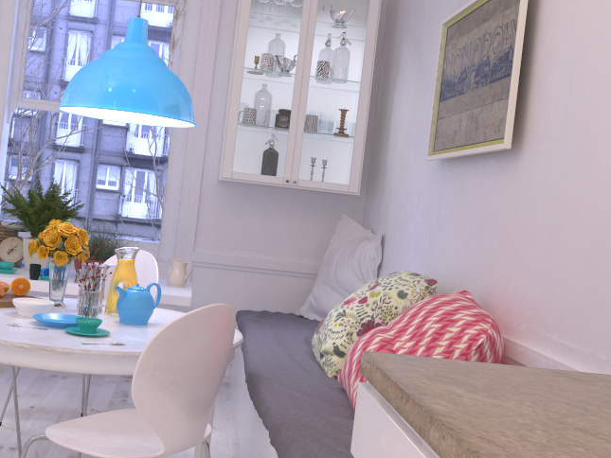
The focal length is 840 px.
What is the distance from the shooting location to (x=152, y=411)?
214cm

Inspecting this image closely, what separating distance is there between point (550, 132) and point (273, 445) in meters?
1.28

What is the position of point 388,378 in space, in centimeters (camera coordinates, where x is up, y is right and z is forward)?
(-27, 15, 150)

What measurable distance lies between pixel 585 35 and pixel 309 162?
2536mm

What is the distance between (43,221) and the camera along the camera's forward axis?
4.50m

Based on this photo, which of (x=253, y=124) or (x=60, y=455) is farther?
(x=253, y=124)

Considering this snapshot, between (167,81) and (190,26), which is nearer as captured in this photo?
(167,81)

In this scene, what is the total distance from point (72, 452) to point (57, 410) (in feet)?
2.19

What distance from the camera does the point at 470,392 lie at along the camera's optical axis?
1441 millimetres

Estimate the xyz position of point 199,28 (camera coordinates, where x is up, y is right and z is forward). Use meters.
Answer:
(1.25, -0.66, 5.18)

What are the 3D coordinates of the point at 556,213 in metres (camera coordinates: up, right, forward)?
(0.05, 0.75, 2.54)

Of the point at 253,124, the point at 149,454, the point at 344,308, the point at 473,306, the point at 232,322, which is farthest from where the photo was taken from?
the point at 253,124

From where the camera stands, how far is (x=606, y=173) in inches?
88.9

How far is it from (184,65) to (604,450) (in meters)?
4.39

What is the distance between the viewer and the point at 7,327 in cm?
269

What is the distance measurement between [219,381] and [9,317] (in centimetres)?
98

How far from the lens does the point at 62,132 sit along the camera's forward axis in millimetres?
8295

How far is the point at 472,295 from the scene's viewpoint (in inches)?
118

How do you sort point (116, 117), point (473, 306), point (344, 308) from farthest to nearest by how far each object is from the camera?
point (116, 117) → point (344, 308) → point (473, 306)

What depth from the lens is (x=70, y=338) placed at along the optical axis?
8.68ft

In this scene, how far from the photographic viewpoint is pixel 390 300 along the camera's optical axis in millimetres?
3279

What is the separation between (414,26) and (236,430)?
232 centimetres

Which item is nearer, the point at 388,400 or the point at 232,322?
the point at 388,400
